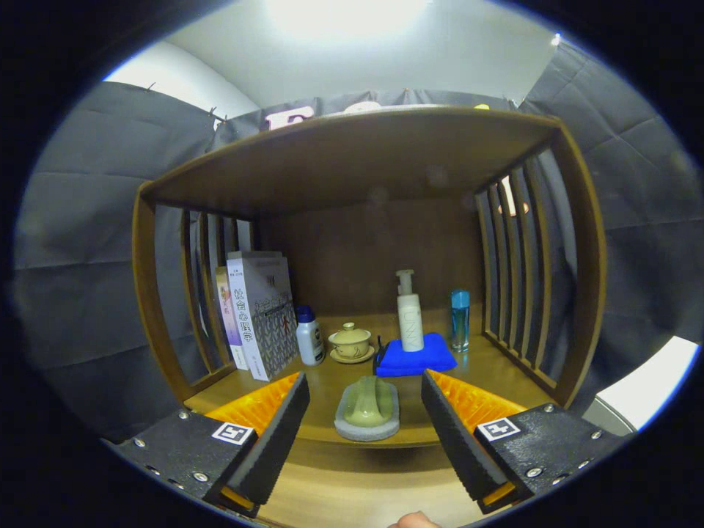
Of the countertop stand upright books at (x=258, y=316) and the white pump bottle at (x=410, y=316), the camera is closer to the countertop stand upright books.
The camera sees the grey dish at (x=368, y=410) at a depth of 8.2 inches.
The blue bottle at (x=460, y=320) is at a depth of 15.9 inches.
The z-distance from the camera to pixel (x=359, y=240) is 21.1 inches.
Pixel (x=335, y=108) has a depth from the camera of 40.4 inches.
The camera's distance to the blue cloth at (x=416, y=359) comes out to 14.6 inches.
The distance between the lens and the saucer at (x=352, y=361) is 16.1 inches.
